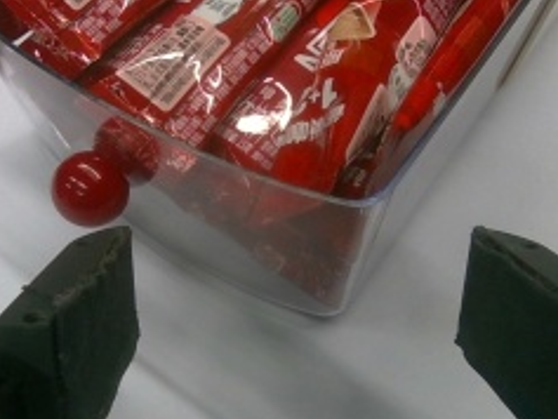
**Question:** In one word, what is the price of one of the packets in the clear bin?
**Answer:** Unknown

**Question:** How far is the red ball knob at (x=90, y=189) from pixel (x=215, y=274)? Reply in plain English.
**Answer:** Between the red ball knob at (x=90, y=189) and pixel (x=215, y=274), the distance is 1.7 in.

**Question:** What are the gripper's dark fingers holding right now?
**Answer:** The gripper's fingers are apart and aren't holding anything.

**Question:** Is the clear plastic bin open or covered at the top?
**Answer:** Open at the top

